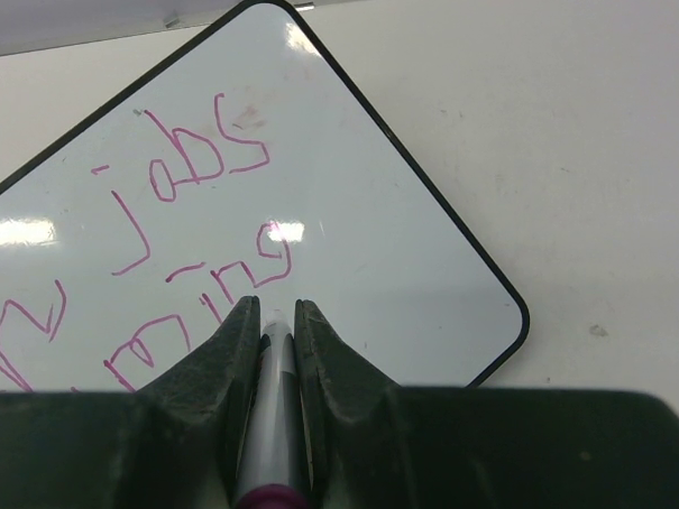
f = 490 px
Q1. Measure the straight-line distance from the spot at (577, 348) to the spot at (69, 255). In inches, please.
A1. They're about 14.0 inches apart.

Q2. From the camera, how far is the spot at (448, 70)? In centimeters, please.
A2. The spot at (448, 70) sits about 49.8 centimeters away.

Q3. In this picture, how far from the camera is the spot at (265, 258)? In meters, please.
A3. The camera is 0.310 meters from the spot at (265, 258).

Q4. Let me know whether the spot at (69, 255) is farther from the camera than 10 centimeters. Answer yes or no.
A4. Yes.

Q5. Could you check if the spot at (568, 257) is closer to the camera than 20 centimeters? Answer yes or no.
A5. No.

